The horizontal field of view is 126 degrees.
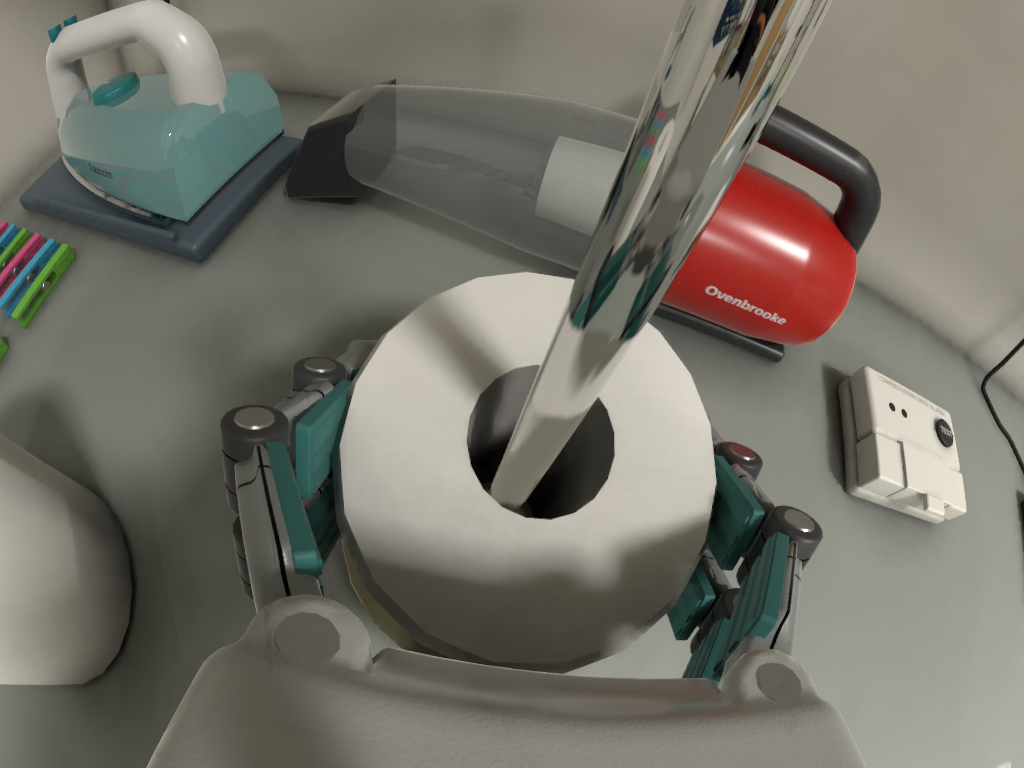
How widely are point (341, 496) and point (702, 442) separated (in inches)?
3.53

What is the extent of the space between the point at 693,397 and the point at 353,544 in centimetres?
9.4

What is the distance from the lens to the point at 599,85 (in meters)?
0.314

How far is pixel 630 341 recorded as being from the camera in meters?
0.066

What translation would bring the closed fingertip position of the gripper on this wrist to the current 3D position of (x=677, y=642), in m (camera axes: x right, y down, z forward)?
(0.077, 0.103, 0.045)

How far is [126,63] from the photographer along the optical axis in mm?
347

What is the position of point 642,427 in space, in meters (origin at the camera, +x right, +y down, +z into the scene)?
(0.033, 0.011, 0.114)

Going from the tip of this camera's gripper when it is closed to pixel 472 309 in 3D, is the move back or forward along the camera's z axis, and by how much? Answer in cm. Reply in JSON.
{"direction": "back", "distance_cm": 2.4}

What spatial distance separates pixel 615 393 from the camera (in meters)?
0.117

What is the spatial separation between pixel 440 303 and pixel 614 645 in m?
0.095

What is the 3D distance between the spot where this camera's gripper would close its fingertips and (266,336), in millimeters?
176

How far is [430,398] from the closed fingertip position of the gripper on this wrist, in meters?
0.048

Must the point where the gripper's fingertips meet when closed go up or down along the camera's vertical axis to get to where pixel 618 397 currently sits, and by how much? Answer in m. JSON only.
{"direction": "up", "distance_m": 0.019}

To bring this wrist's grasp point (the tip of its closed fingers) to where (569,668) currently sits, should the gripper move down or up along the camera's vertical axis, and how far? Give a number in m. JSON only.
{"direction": "down", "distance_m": 0.038}

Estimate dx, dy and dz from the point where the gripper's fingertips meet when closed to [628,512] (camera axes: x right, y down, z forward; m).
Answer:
(0.024, 0.007, -0.045)

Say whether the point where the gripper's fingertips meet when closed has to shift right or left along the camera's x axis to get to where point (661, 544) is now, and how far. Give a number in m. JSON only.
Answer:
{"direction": "right", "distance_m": 0.031}

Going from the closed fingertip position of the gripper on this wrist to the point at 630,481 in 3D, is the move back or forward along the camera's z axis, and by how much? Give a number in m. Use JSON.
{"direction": "back", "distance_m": 0.041}

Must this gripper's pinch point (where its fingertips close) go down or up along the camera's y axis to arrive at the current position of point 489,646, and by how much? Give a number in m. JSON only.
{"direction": "down", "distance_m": 0.030}

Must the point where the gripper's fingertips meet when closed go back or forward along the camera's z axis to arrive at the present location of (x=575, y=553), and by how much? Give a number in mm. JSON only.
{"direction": "back", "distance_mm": 51}

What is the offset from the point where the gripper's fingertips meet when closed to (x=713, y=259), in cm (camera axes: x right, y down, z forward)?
(10.1, -8.7, 7.4)
